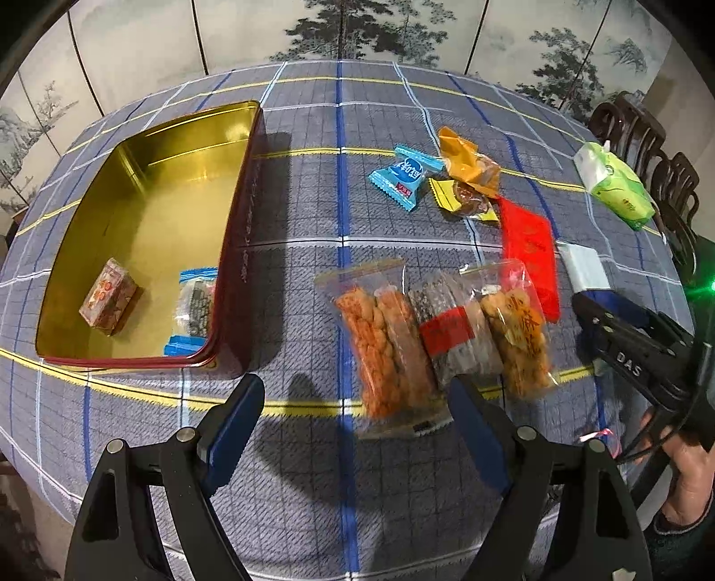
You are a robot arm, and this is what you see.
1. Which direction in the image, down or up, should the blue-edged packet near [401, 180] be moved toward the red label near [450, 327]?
down
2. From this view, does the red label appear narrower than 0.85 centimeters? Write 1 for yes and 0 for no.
0
